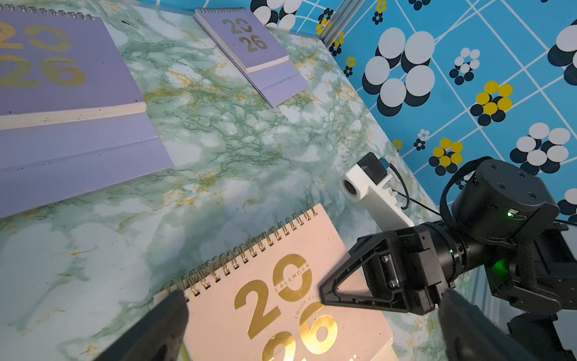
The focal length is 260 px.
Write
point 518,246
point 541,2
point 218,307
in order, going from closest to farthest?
point 218,307 < point 518,246 < point 541,2

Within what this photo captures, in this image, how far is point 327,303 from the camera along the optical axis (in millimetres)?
236

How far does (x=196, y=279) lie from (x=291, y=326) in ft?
0.32

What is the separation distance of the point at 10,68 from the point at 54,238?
15.7 centimetres

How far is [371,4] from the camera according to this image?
69.6 cm

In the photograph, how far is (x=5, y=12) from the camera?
0.27 m

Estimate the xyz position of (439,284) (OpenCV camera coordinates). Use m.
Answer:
(0.132, 0.084, 0.222)

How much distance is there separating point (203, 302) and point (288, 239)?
0.08 m

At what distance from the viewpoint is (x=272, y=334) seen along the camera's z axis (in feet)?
0.73

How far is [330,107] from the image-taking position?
0.59m

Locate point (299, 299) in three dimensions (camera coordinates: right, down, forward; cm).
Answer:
(1.1, 9.7, 23.6)

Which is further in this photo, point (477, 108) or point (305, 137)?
point (477, 108)

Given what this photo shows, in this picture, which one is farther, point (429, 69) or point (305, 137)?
point (429, 69)

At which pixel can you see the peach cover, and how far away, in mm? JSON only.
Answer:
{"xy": [266, 319], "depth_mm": 223}

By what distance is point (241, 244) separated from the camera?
314mm

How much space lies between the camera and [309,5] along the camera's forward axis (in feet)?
2.15

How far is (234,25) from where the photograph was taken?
0.49 metres

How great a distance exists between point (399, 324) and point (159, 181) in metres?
0.39
